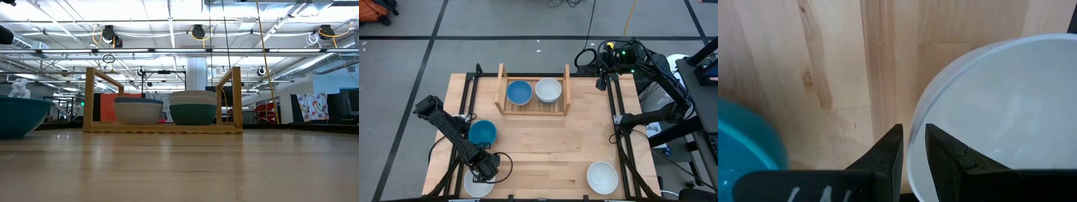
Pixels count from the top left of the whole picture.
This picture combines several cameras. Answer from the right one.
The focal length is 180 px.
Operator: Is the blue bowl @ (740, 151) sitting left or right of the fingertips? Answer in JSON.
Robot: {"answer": "left"}
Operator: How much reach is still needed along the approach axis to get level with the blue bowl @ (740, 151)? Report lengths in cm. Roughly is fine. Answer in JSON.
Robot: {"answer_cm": 4}
